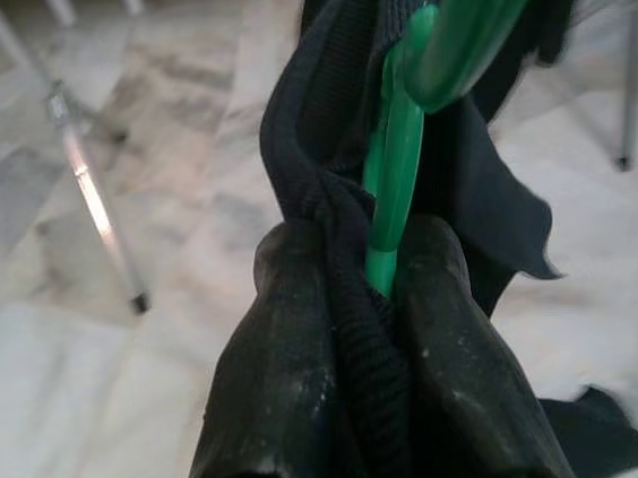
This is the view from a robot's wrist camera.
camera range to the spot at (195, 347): 785 millimetres
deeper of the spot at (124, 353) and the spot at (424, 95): The spot at (124, 353)
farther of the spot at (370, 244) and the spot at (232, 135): The spot at (232, 135)
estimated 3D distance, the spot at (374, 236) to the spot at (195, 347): 765 millimetres
